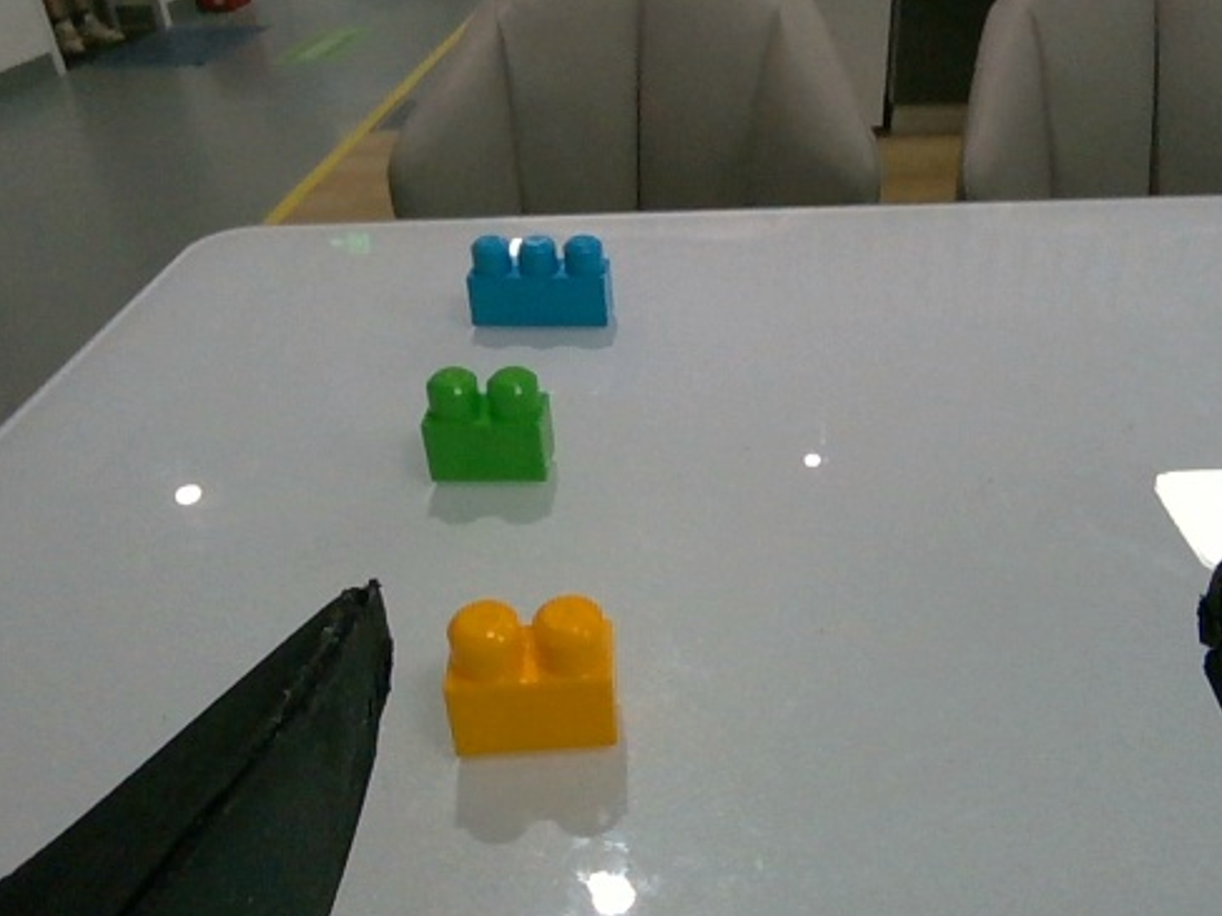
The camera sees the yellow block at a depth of 374 millimetres.
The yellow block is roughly 65 millimetres across.
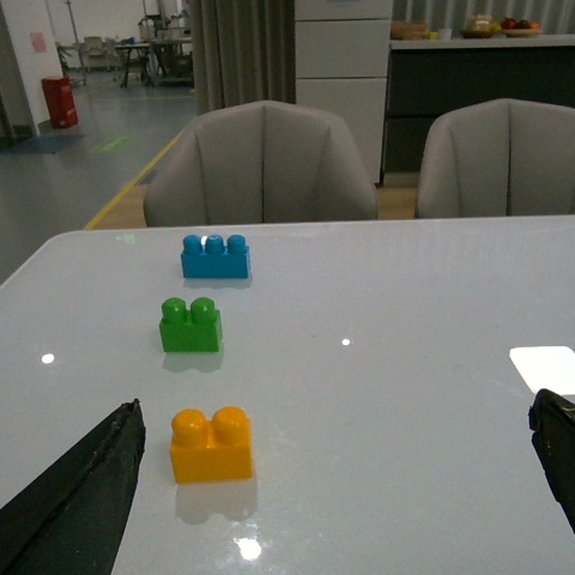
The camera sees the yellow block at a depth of 375 millimetres.
